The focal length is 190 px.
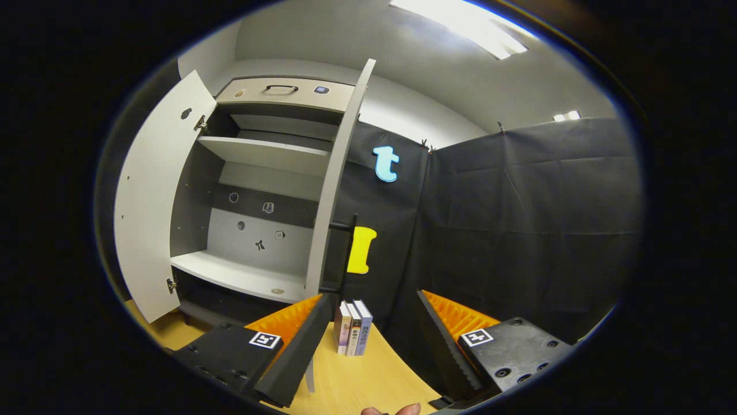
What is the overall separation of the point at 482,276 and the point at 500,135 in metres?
0.92

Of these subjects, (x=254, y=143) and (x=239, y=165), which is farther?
(x=239, y=165)

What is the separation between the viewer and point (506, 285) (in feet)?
1.90

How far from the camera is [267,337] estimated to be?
6.1cm

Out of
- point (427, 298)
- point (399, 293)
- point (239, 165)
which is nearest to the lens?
point (427, 298)

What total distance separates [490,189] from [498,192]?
0.178ft

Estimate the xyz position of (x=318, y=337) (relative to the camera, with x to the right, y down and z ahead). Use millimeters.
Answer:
(-35, 98, 96)

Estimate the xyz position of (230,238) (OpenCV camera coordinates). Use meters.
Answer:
(-0.583, 0.127, 0.608)

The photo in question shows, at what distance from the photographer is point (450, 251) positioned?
3.083ft

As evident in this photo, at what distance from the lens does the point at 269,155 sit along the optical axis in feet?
1.64

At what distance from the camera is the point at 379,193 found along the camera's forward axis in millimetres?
1204

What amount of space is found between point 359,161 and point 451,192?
63.5 cm

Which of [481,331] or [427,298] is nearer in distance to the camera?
[481,331]

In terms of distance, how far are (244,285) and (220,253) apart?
0.31 m

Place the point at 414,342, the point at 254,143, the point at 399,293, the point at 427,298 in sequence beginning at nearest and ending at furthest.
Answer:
the point at 427,298 → the point at 254,143 → the point at 414,342 → the point at 399,293

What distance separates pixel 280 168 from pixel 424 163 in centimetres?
112.1

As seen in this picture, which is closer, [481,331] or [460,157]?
[481,331]

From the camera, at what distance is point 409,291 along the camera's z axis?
1103mm

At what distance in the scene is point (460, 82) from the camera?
1.84 m

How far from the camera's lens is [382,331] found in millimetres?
1113

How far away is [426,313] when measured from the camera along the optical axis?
105 millimetres

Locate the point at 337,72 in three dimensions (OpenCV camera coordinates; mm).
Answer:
(-420, -2021, 1704)

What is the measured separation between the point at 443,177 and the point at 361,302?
1.02m
